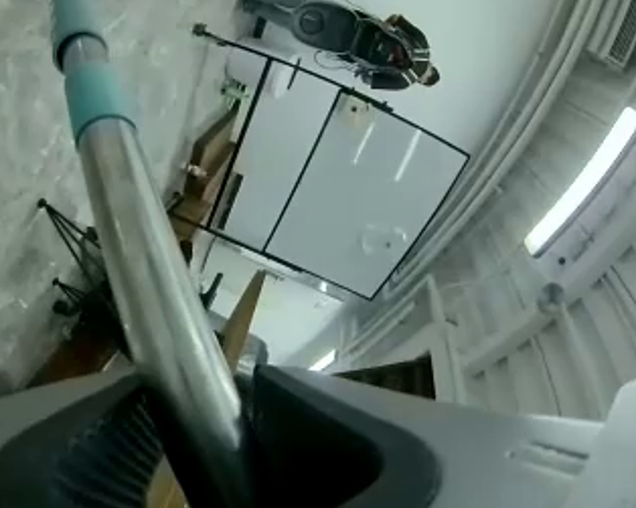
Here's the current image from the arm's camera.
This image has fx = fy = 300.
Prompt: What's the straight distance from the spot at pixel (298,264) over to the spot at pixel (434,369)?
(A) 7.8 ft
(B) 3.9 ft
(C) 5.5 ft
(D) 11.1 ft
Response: C

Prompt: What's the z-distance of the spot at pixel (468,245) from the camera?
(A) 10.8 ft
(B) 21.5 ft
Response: A

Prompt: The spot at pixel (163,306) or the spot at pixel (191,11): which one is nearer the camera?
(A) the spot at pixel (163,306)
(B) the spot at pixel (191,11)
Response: A

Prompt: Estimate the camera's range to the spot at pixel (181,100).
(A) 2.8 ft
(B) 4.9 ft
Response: B

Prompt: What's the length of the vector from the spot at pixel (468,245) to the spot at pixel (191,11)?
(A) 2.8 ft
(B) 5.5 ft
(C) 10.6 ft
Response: C

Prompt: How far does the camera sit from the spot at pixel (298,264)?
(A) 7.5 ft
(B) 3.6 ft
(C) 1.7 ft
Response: A

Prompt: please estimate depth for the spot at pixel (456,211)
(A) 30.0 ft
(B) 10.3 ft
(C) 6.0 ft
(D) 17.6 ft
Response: B

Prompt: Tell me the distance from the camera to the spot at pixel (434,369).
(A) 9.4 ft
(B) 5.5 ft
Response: A

